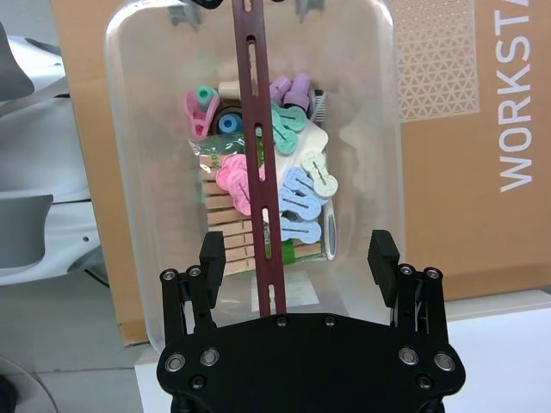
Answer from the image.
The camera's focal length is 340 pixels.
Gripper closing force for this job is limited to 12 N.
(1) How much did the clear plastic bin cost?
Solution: I can't tell what the bin cost from a photo.
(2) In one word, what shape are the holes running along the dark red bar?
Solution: Slots
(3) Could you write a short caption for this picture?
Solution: A black gripper hovers over a clear plastic bin holding colourful pegs and other small items.
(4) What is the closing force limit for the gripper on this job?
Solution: 12 N
(5) Give me the depth of the point near x=258, y=154. [centimeters] Just the number.
Solution: 21.8
(6) Along the viewing direction, how far away is the basket near x=385, y=138, in centimeters? Just the number.
Solution: 22.8
